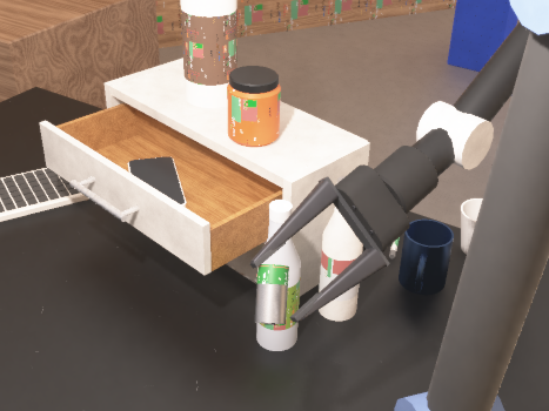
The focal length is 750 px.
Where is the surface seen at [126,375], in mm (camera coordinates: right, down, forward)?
(-203, 233, 1049)

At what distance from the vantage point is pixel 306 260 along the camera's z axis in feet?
3.820

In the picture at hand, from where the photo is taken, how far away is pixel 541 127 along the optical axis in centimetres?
54.6

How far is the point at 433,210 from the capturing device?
101.17 inches

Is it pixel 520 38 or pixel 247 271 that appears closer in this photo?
pixel 520 38

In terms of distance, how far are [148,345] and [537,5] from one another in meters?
0.776

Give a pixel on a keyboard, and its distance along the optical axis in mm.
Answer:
(2, 200), 1379 mm

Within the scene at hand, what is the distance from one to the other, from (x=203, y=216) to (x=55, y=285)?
264mm

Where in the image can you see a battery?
(272,294)

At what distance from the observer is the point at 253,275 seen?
119.3 cm

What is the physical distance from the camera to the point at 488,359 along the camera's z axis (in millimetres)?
703

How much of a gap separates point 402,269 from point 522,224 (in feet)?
2.013

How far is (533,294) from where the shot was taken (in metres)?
0.661

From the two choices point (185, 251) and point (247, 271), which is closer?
point (185, 251)

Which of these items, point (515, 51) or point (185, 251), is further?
point (185, 251)

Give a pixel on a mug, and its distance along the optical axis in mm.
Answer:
(426, 261), 1166 mm

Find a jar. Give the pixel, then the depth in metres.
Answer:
(253, 106), 1.096 metres

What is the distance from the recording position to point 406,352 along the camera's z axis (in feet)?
3.582

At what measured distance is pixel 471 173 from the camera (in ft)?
9.154

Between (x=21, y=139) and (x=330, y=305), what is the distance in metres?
0.827

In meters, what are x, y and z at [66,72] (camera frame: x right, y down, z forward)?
(-0.556, -0.357, 2.045)
